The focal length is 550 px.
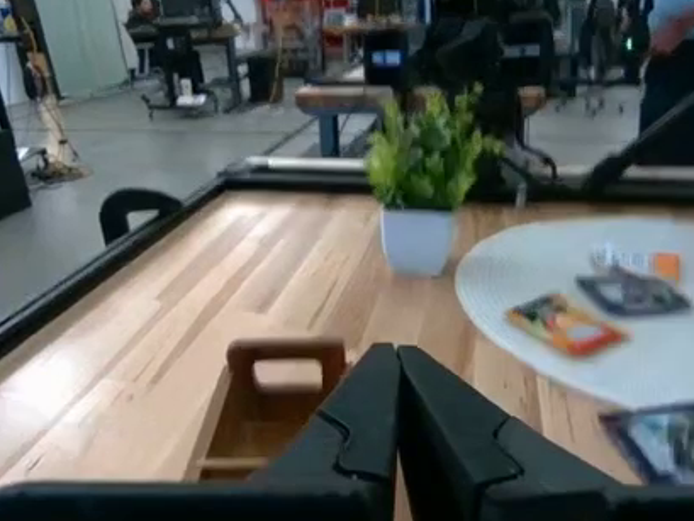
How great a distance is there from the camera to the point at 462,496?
6.4 cm

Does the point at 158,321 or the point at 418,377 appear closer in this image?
the point at 418,377

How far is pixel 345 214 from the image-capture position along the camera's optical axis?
70.8 centimetres

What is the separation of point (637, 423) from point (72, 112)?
585.5 cm

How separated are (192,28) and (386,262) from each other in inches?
189.90

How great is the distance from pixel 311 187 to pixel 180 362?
0.441 metres

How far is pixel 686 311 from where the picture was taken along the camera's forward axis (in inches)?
17.22

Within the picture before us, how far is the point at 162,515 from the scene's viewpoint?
0.034 meters

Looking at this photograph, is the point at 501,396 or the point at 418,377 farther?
the point at 501,396

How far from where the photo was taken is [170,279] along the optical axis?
0.561 m

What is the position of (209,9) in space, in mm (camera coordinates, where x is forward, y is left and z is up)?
(4764, 1176, 2147)

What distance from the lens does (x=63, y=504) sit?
3.4cm

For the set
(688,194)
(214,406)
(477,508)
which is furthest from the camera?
(688,194)

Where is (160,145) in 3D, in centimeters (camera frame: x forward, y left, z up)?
(420.5, 141.5, 87.3)

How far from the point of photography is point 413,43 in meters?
0.529

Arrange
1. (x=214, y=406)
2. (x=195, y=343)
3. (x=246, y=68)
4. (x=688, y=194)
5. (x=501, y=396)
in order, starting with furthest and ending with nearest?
1. (x=246, y=68)
2. (x=688, y=194)
3. (x=195, y=343)
4. (x=501, y=396)
5. (x=214, y=406)

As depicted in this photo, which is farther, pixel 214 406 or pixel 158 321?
pixel 158 321

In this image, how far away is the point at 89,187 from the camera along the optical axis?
12.156ft

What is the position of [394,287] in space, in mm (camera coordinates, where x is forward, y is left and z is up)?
(518, -45, -26)

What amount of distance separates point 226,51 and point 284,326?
495.2 centimetres

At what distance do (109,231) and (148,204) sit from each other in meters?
0.061

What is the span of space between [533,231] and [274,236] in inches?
11.70

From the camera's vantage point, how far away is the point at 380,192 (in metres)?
0.528
